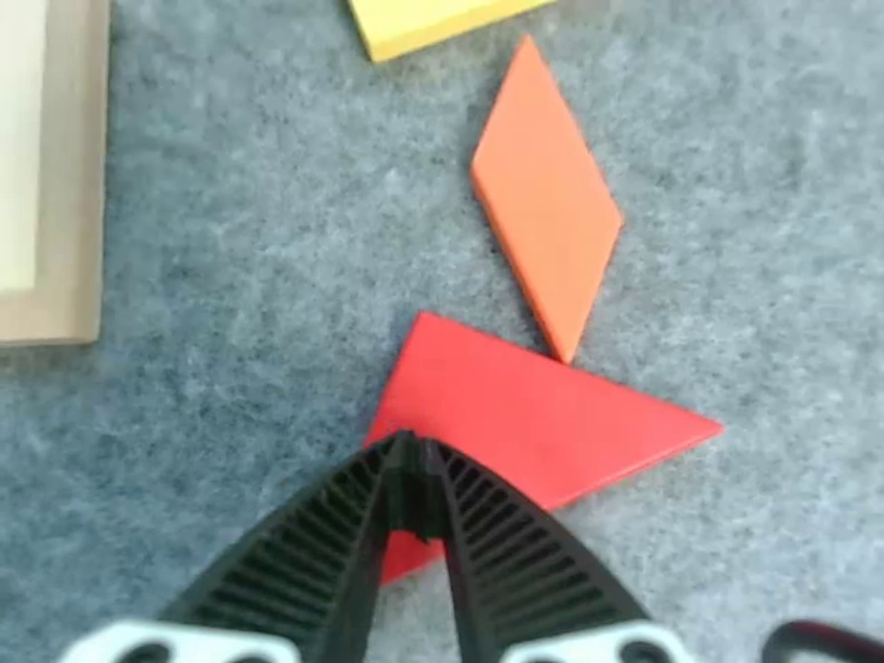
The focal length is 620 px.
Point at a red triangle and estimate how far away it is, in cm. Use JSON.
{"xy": [557, 428], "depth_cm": 12.8}
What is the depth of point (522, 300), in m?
0.142
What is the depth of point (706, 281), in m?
0.144
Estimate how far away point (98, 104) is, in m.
0.140
